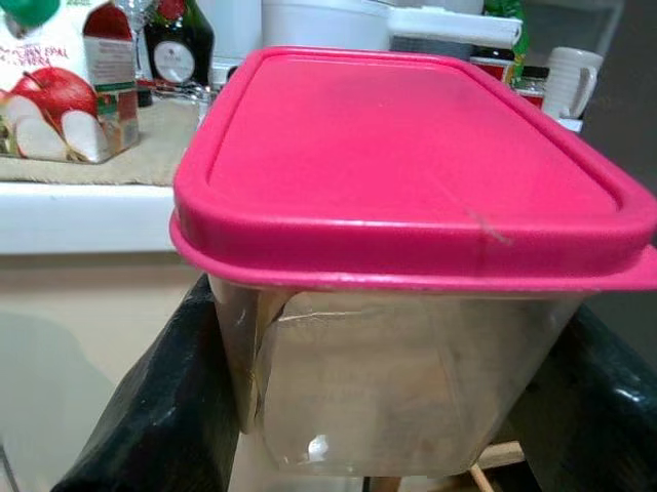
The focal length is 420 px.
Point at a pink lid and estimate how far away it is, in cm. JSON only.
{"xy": [339, 169], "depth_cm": 6.2}
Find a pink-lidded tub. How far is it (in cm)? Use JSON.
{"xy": [400, 231], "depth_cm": 5.1}
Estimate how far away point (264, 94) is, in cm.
8.5
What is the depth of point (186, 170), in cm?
5.8
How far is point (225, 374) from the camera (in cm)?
7.2
